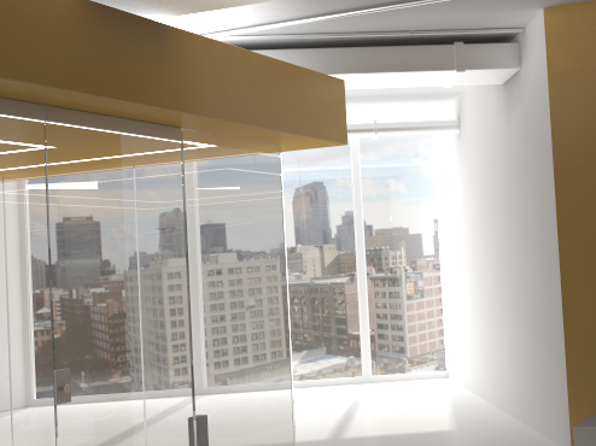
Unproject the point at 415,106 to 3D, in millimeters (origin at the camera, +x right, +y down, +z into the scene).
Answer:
(1865, -1851, 16891)

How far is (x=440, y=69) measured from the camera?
1181 centimetres

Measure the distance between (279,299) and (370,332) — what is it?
7818 millimetres

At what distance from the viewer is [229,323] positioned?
10.1 metres

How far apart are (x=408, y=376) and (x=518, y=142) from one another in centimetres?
731

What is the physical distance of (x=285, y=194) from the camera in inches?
734

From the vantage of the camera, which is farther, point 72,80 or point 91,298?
point 91,298

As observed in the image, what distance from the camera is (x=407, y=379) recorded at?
18.5 meters

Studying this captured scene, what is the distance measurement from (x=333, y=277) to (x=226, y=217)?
854 cm

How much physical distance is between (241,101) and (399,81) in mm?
3251

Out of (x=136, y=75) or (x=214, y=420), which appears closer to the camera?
(x=136, y=75)

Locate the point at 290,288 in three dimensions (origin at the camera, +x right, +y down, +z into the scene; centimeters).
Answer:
(-13, 113, 1857)

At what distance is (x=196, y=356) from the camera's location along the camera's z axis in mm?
9629

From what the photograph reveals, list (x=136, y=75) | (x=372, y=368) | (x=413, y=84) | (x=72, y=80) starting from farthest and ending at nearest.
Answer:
(x=372, y=368)
(x=413, y=84)
(x=136, y=75)
(x=72, y=80)

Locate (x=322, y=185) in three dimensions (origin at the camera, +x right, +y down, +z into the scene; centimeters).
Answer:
(44, -66, 1867)

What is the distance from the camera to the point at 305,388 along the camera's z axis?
60.1ft

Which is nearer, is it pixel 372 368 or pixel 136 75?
pixel 136 75

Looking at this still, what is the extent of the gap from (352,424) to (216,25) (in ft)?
17.8

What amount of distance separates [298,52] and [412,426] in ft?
15.6

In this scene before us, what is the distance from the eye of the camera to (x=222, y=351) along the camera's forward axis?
9.99m

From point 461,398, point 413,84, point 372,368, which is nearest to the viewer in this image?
point 413,84

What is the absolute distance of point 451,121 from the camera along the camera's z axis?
633 inches

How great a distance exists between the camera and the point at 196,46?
9069 mm
